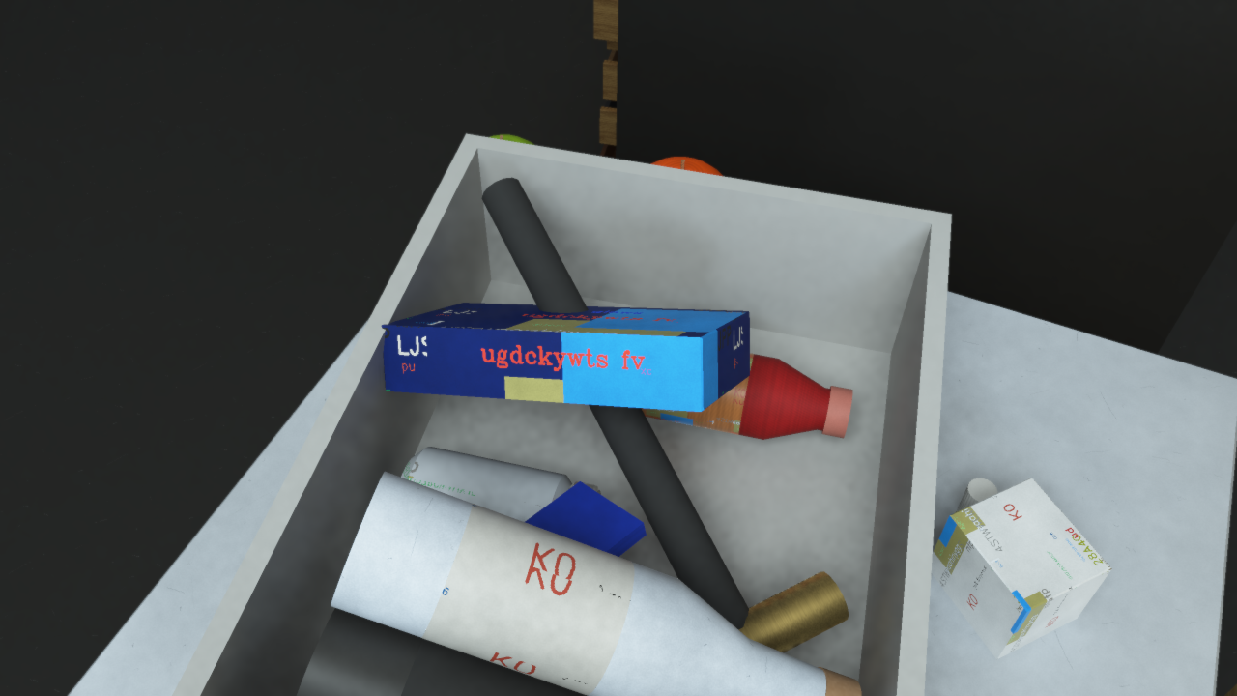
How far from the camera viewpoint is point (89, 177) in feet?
7.349

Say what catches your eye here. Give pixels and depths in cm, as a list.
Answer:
- box (1016, 566): 56.6 cm
- bottle (552, 605): 45.0 cm

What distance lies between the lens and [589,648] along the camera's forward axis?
1.481 feet

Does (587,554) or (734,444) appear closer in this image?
(587,554)

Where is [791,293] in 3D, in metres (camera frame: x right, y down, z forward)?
(0.112, -0.035, 0.710)

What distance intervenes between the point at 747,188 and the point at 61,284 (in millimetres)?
1776

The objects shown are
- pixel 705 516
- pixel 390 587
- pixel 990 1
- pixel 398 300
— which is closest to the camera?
pixel 390 587

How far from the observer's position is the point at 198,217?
85.35 inches

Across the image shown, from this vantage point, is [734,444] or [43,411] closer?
[734,444]

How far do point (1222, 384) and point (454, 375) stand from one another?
19.85 inches

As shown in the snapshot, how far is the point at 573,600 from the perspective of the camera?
1.484 ft

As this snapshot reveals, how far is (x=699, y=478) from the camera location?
26.08 inches

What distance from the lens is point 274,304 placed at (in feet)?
6.618

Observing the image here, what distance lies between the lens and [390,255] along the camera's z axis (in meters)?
2.105

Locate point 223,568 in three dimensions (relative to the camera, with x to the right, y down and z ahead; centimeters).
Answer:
(-22.3, 12.5, 62.1)

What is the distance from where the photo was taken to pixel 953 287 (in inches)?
43.57

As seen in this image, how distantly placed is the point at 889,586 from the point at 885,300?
0.726 feet

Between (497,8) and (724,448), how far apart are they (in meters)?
2.208
